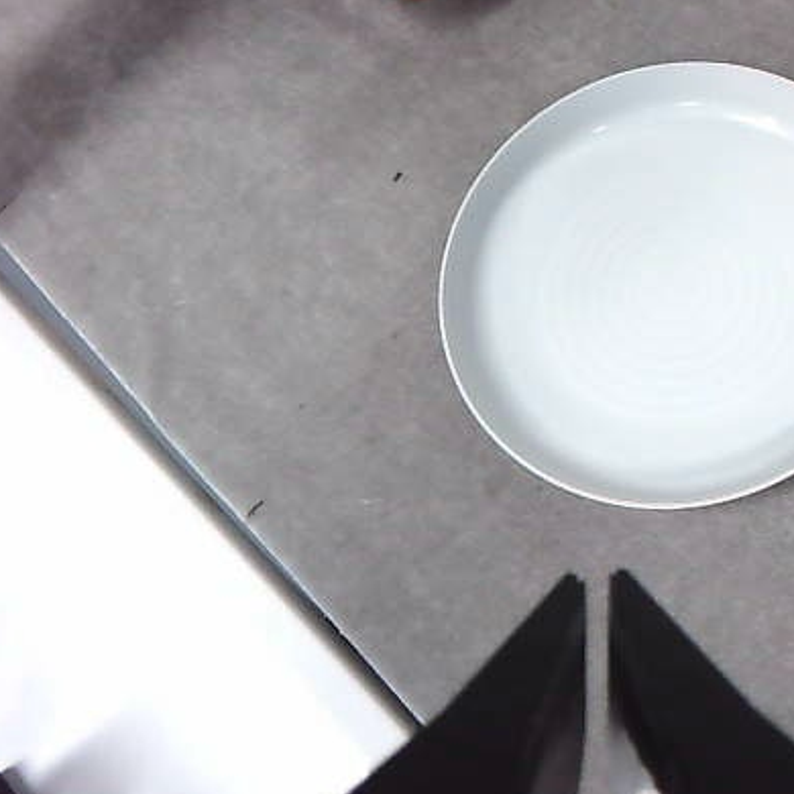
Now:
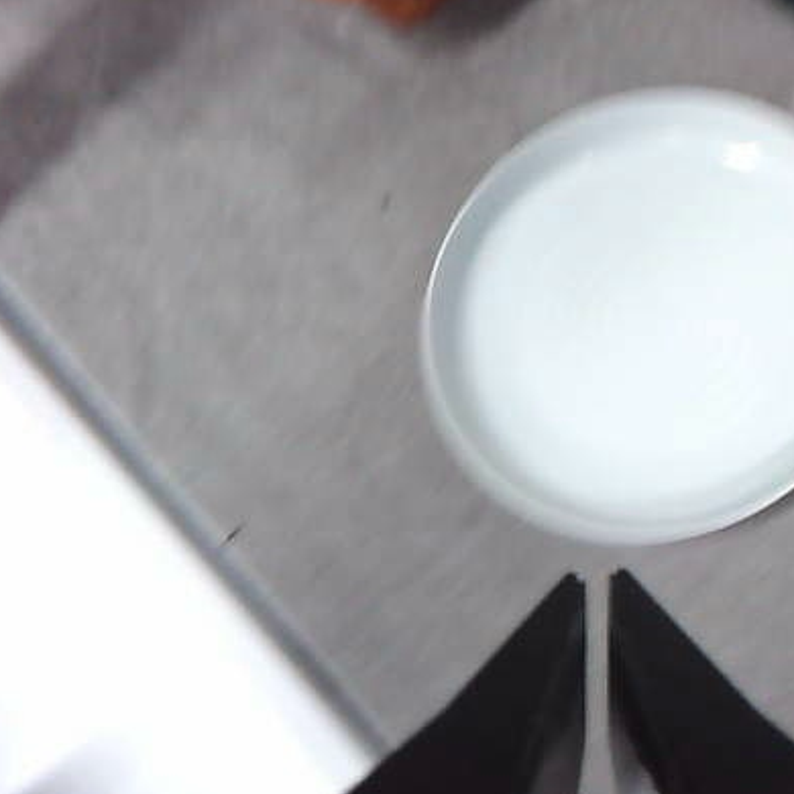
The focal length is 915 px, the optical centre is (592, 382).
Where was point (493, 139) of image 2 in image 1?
[509, 111]
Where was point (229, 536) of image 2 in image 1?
[249, 512]
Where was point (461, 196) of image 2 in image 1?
[477, 169]
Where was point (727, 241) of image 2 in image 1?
[750, 209]
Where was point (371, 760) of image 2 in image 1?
[399, 732]
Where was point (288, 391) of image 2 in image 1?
[305, 368]
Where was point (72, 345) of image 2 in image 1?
[85, 325]
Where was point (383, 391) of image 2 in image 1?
[402, 366]
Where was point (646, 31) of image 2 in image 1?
[662, 0]
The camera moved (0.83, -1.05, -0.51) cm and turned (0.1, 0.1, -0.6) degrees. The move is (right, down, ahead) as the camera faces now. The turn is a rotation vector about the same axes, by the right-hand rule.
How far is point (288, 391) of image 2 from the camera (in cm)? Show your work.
Same point in image 1: (305, 368)
Lens distortion: small
With the camera's turn undone = (305, 368) rotated by (-0.1, -0.1, 0.6) degrees = (303, 367)
Disparity in y = 367 - 391 = -24 px
Pixels from centre = 367 - 382 = -15 px
Depth = (focal length · move down - pixels from centre · move ahead) / disparity = (915 · (-1.05) - (-15) · (-0.51)) / (-24) = (-960.75 - 7.65) / (-24) = -968.4 / (-24) = 40.4 cm
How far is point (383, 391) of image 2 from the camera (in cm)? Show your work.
Same point in image 1: (402, 366)
Lens distortion: small
With the camera's turn undone = (402, 366) rotated by (-0.1, -0.1, 0.6) degrees = (401, 366)
Disparity in y = 366 - 391 = -25 px
Pixels from centre = 366 - 382 = -16 px
Depth = (focal length · move down - pixels from centre · move ahead) / disparity = (915 · (-1.05) - (-16) · (-0.51)) / (-25) = (-960.75 - 8.16) / (-25) = -968.91 / (-25) = 38.8 cm
